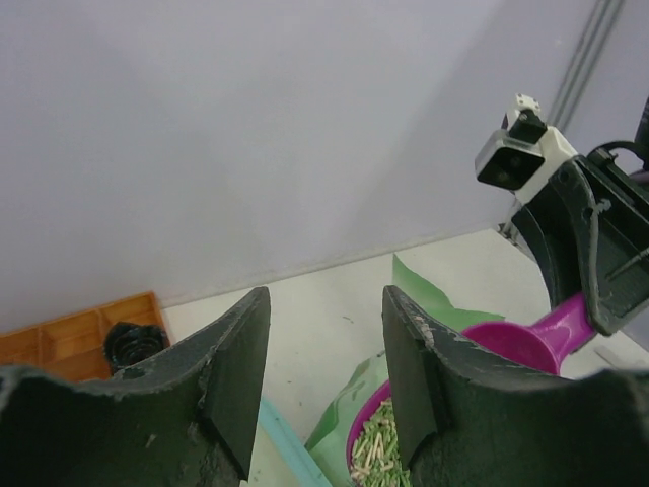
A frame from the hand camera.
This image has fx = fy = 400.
Question: how far between the spot at pixel (81,274) and the spot at pixel (471,332)
a: 49.0 inches
b: 24.6 inches
Answer: b: 24.6 inches

Question: In this photo, does the spot at pixel (479,156) lie less than 20 inches from the point the shot was taken from?
a: Yes
b: No
Answer: a: Yes

Question: How far is the spot at pixel (471,332) from where the picture was taken?
a: 64.6 inches
b: 8.4 inches
c: 32.7 inches
d: 16.5 inches
Answer: b: 8.4 inches

